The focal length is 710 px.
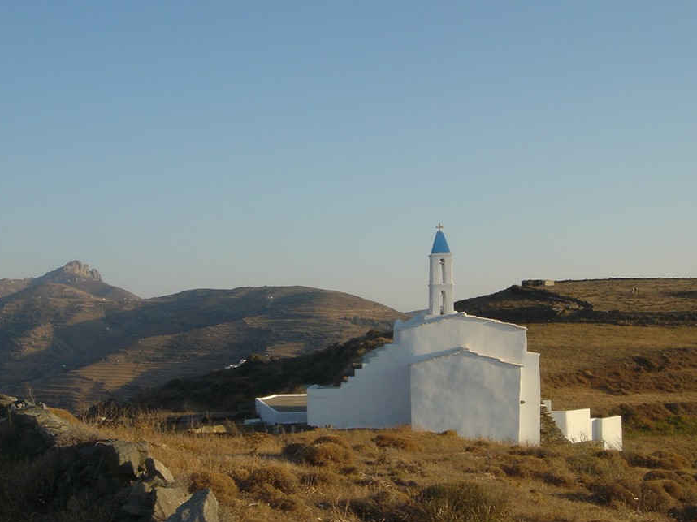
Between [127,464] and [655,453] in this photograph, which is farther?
[655,453]

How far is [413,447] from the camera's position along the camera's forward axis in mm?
15708

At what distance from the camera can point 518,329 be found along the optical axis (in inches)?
844

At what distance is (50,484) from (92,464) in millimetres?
537

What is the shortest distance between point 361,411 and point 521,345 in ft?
17.1

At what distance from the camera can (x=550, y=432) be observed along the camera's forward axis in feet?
69.8

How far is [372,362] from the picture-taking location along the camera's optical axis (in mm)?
21153

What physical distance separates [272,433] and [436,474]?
27.3 ft

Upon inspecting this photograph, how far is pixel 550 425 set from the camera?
70.3 ft

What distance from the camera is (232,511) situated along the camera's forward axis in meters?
7.98

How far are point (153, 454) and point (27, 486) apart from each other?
1.71 metres

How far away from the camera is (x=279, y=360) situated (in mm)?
43441

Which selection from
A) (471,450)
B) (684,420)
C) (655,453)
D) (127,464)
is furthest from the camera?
(684,420)

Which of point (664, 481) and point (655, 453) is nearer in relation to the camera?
point (664, 481)

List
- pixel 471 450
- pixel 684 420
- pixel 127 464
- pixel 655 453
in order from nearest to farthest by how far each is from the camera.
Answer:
1. pixel 127 464
2. pixel 471 450
3. pixel 655 453
4. pixel 684 420

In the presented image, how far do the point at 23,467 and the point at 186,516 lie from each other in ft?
12.1

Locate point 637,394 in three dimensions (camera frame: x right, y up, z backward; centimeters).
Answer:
(1241, -573, -3035)

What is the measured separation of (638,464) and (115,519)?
1452 centimetres

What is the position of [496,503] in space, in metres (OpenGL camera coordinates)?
(1.84, -3.02, -8.83)

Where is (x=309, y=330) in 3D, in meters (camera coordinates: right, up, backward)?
(-4.20, -7.40, -76.39)

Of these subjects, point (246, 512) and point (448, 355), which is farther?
point (448, 355)

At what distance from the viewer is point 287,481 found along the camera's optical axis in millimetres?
9961

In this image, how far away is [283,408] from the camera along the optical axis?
2446cm
